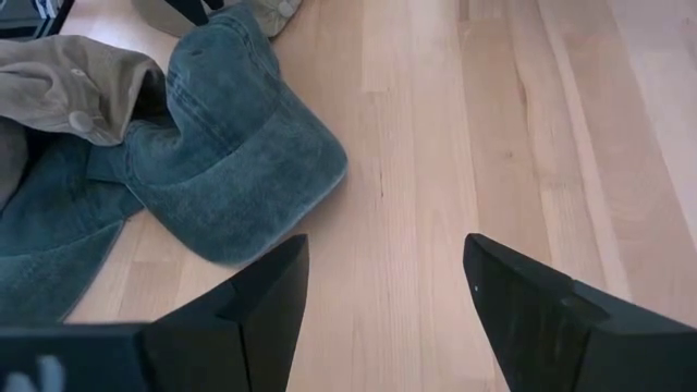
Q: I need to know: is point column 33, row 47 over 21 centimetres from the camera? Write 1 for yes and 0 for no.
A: 1
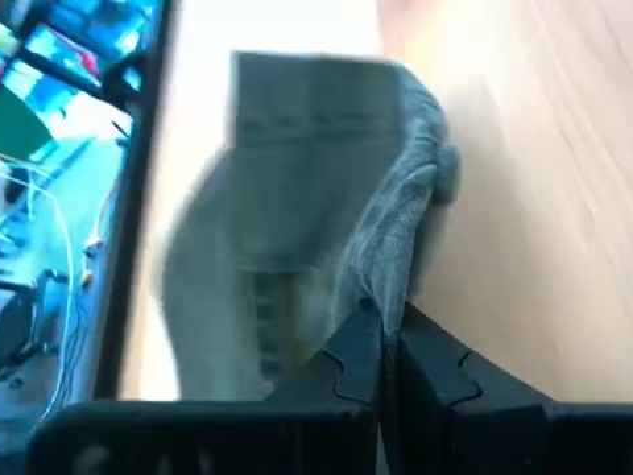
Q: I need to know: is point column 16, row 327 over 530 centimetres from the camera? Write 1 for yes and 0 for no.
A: 0
